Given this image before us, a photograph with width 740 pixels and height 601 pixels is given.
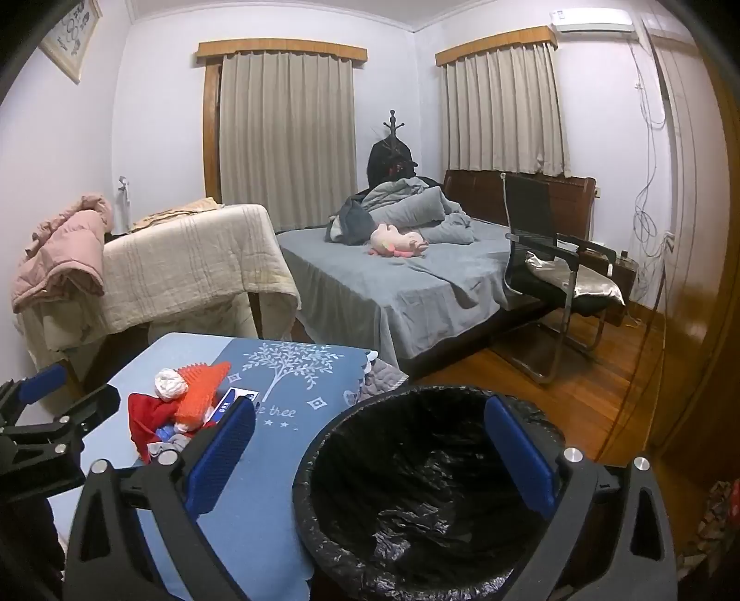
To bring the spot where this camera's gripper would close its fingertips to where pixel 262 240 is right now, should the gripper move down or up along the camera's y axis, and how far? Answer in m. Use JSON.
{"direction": "up", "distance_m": 0.264}

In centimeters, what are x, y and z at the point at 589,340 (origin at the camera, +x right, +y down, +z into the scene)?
(137.8, 15.9, 139.3)

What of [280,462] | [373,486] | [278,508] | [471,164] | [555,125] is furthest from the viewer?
[471,164]

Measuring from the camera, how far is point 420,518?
0.368 m

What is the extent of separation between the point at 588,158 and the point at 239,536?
2855 mm

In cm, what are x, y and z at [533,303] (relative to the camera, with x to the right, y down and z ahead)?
(101.6, -7.2, 155.8)

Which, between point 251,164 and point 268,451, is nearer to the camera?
point 268,451

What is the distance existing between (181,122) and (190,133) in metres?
0.165

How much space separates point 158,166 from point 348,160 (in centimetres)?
200.4

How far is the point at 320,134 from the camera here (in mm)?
2503

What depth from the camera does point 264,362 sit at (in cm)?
54.5

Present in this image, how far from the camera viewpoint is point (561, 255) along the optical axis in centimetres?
91.3

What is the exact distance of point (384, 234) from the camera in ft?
4.627

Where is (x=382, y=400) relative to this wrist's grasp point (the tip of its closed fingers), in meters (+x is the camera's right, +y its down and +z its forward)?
(0.018, 0.092, 0.289)

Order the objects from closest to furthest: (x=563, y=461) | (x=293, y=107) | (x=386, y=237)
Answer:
(x=563, y=461) → (x=386, y=237) → (x=293, y=107)

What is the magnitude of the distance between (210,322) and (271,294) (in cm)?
128.2

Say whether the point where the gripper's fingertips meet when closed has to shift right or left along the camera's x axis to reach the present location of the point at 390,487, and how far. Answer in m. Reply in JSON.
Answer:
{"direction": "right", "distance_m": 0.032}

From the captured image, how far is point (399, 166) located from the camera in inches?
113.16

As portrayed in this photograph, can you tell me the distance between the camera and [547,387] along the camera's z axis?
43.90 inches

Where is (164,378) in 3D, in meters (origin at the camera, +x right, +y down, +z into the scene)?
(-0.304, 0.093, 0.333)

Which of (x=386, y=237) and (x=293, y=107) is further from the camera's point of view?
(x=293, y=107)

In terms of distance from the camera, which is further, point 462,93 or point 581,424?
point 462,93

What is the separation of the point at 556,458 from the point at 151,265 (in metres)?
0.939

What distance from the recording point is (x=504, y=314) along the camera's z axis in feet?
4.657

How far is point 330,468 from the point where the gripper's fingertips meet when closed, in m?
0.264

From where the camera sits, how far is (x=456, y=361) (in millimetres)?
1351

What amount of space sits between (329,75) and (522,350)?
3173 mm
